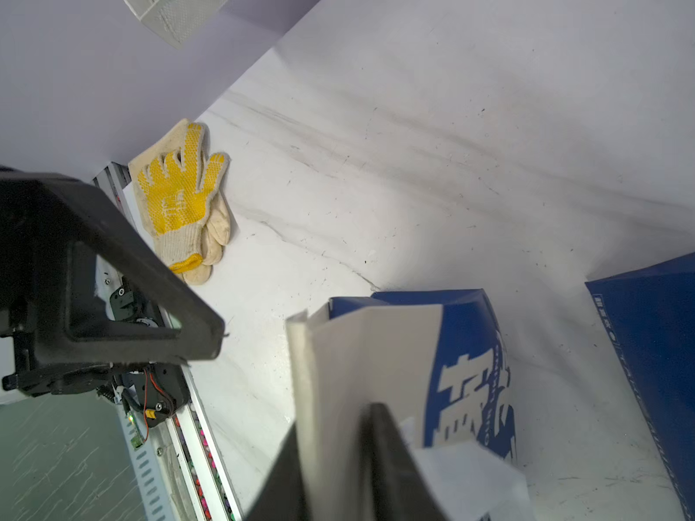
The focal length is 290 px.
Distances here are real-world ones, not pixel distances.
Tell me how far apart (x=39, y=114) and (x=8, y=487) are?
53.6 centimetres

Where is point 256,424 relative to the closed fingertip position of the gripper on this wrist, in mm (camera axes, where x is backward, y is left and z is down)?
(-260, 110, 137)

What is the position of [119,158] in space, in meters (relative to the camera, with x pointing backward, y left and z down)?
(-0.501, 0.403, -0.168)

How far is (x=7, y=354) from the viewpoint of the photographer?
0.868 feet

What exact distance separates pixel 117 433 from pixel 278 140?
1.483 ft

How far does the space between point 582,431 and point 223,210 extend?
462mm

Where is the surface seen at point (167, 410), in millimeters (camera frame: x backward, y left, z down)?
(-383, 239, 184)

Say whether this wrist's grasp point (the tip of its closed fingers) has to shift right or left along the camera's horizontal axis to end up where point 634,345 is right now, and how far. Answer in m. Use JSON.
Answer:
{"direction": "right", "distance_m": 0.228}

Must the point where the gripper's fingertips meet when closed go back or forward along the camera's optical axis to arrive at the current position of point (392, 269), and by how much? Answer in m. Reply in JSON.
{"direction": "forward", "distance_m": 0.244}

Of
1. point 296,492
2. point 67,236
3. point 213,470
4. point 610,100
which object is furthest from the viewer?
point 213,470

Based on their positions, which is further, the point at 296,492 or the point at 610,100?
the point at 610,100

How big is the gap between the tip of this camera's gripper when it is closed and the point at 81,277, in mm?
110

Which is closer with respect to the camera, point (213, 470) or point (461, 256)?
point (461, 256)

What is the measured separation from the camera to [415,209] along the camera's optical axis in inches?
13.50

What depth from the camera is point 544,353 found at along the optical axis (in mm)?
288

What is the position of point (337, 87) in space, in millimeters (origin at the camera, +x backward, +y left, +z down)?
(-398, 15, -222)

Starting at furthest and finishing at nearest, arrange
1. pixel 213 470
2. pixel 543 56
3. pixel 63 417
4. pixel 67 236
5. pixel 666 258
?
pixel 63 417
pixel 213 470
pixel 543 56
pixel 666 258
pixel 67 236

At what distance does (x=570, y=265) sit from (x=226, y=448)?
0.431 meters

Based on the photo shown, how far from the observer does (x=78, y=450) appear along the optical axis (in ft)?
1.392

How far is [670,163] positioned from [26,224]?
0.464 meters

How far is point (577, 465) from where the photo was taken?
270mm

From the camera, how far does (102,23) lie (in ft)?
1.155

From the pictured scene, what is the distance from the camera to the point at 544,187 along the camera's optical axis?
30.9 cm

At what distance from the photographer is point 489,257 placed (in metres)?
0.314

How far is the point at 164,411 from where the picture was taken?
38.2cm

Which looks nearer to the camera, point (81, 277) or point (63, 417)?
point (81, 277)

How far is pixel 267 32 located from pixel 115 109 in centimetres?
26.2
